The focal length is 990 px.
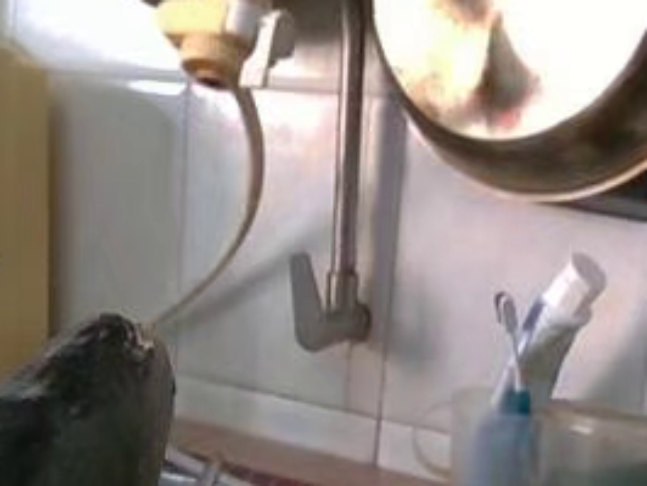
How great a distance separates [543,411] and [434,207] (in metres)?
0.187

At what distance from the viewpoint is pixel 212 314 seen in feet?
2.613

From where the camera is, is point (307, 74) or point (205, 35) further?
point (307, 74)

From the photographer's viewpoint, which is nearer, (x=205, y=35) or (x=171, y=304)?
(x=205, y=35)

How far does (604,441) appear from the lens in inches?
20.83

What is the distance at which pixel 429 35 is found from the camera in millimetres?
626

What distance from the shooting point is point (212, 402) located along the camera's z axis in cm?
80.2

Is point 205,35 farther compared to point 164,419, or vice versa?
point 205,35

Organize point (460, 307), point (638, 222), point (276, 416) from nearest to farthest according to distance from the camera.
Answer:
point (638, 222) < point (460, 307) < point (276, 416)

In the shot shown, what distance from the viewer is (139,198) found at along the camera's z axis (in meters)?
0.824

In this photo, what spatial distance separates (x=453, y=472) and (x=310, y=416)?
0.153m

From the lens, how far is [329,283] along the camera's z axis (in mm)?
700

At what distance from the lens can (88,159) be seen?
846 mm

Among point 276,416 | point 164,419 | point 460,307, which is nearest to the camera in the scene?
point 164,419

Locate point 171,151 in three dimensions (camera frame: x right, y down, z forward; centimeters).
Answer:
(-12.0, -7.3, 80.6)

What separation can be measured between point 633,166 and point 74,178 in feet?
1.598

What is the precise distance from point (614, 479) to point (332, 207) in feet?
1.006

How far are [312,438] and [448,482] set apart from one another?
14.2 centimetres

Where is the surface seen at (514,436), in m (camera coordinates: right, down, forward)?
(0.122, 0.123, 0.611)

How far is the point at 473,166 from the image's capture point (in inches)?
25.24

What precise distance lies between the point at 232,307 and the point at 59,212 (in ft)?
0.617

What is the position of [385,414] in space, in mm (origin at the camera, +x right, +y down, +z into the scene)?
(47, 129, 728)

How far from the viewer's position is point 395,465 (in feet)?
2.374
